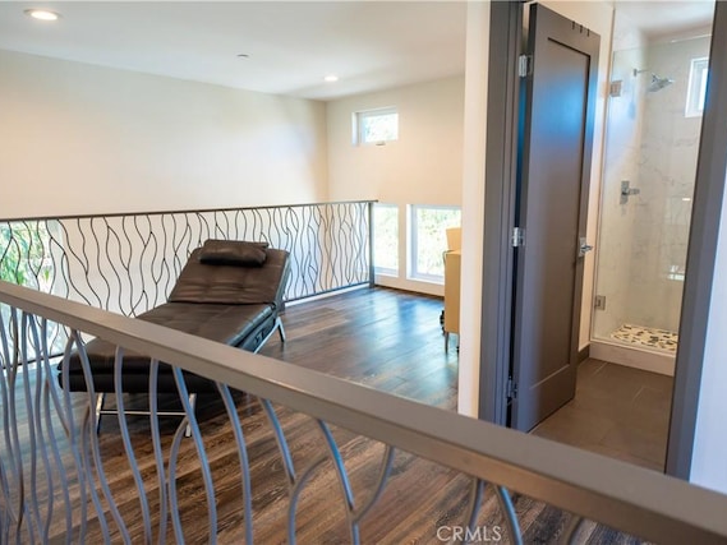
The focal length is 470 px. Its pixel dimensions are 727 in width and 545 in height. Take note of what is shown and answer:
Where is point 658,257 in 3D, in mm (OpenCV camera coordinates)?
(2425, -126, 3803)

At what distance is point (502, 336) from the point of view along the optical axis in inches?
89.9

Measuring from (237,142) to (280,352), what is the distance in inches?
111

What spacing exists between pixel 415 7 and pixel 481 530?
2.85 m

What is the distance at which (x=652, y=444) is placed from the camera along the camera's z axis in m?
2.37

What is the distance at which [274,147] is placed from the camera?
229 inches

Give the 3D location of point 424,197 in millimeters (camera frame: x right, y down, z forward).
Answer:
(708, -868, 5401)

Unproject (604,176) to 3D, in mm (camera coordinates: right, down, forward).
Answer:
(1742, -691, 3348)

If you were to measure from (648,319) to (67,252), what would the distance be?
16.8 feet

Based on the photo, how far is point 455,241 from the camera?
12.9ft

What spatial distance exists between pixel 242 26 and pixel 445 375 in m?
2.77

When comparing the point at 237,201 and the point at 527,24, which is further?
the point at 237,201

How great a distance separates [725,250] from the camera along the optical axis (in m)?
1.62

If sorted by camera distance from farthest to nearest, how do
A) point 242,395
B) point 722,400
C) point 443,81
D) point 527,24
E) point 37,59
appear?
1. point 443,81
2. point 37,59
3. point 242,395
4. point 527,24
5. point 722,400

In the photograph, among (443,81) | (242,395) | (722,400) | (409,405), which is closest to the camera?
(409,405)

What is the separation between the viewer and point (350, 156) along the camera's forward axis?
242 inches

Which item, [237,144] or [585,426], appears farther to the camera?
[237,144]

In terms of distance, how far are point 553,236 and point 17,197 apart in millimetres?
4208

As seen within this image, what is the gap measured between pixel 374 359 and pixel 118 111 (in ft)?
11.0

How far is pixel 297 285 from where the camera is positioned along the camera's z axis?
6032 millimetres

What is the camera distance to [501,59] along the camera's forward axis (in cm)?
203

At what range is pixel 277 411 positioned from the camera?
2870mm
